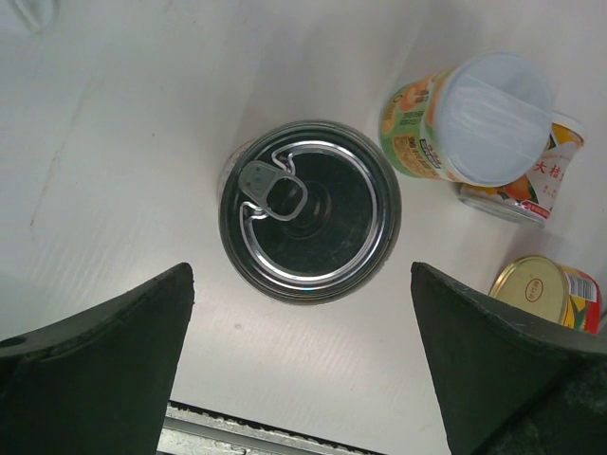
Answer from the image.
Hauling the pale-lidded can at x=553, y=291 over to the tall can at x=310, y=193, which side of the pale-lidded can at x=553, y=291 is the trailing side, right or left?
right
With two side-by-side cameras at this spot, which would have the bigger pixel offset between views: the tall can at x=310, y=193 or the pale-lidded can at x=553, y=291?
the tall can
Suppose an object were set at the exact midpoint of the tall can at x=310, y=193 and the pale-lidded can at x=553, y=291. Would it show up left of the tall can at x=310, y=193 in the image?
no
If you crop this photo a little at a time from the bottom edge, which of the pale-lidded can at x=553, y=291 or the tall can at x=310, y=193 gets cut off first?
the pale-lidded can
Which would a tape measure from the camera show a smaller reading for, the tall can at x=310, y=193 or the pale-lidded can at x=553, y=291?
the tall can
